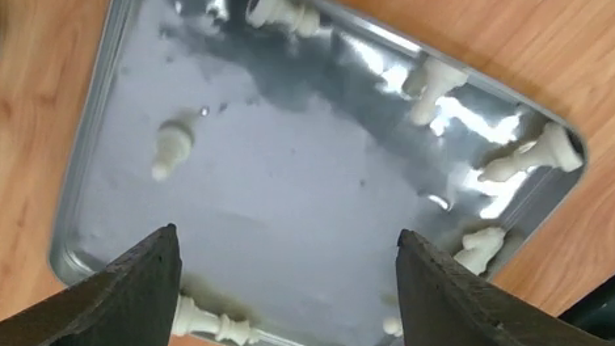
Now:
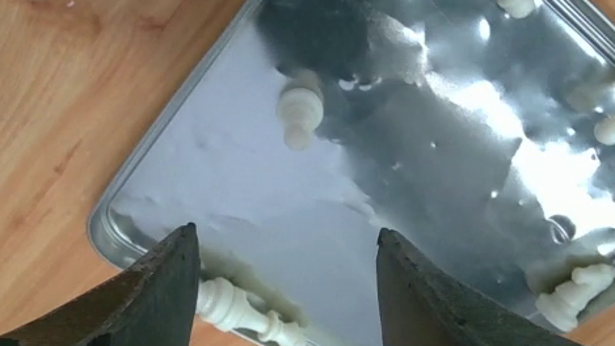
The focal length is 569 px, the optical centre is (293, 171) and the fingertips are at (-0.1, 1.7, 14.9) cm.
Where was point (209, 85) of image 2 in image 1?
[102, 137]
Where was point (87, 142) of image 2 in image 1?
[32, 198]
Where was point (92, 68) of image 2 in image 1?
[16, 141]
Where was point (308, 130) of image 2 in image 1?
[181, 159]
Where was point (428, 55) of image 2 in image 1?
[257, 80]
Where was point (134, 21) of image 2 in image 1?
[32, 99]
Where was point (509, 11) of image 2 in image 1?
[296, 33]
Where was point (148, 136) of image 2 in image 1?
[71, 186]
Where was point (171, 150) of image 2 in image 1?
[94, 193]
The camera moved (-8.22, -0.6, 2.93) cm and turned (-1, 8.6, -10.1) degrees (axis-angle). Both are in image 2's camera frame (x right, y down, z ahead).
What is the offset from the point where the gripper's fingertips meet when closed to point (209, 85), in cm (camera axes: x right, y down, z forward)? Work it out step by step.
In image 1: (102, 137)
Lens distortion: small
Corrected for the turn = (102, 137) rotated by (1, -8.6, 10.1) degrees = (12, 82)
Parallax in x = 12 - 209 = -197 px
Pixels from centre = 12 - 293 = -281 px
Depth = (focal length * move right - pixels from centre * move ahead) / parallax = (569 * (-8.22) - (-281) * 2.93) / (-197) = (-4677.18 - (-823.33)) / (-197) = -3853.85 / (-197) = 19.6 cm
Right of the camera = (x - centre x) * depth / focal length = (209 - 293) * 19.6 / 569 = -2.9 cm
Down from the camera = (y - centre y) * depth / focal length = (85 - 171) * 19.6 / 569 = -3.0 cm
Offset = (right, down, depth) - fingertips = (-2.9, -3.0, 19.6) - (-0.1, 1.7, 14.9) = (-2.8, -4.7, 4.7) cm
Would closing now pinch that exact spot? no
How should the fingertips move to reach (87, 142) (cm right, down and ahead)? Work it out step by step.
In image 1: (32, 198)
Lens distortion: small
Corrected for the turn = (32, 198) rotated by (1, -8.6, 10.1) degrees = (-79, 132)
Parallax in x = -79 - 87 = -166 px
Pixels from centre = -79 - 293 = -372 px
Depth = (focal length * move right - pixels from centre * move ahead) / parallax = (569 * (-8.22) - (-372) * 2.93) / (-166) = (-4677.18 - (-1089.96)) / (-166) = -3587.22 / (-166) = 21.6 cm
Right of the camera = (x - centre x) * depth / focal length = (87 - 293) * 21.6 / 569 = -7.8 cm
Down from the camera = (y - centre y) * depth / focal length = (142 - 171) * 21.6 / 569 = -1.1 cm
Offset = (right, down, depth) - fingertips = (-7.8, -1.1, 21.6) - (-0.1, 1.7, 14.9) = (-7.7, -2.8, 6.7) cm
Would closing now pinch that exact spot? no
